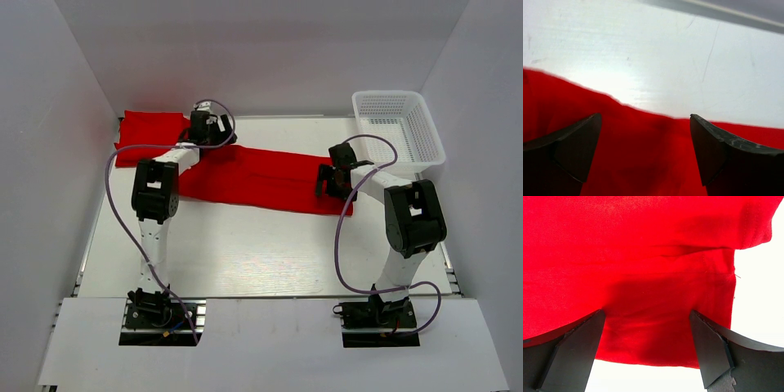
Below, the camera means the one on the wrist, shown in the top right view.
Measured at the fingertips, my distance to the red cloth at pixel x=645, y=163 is 0.056 metres.
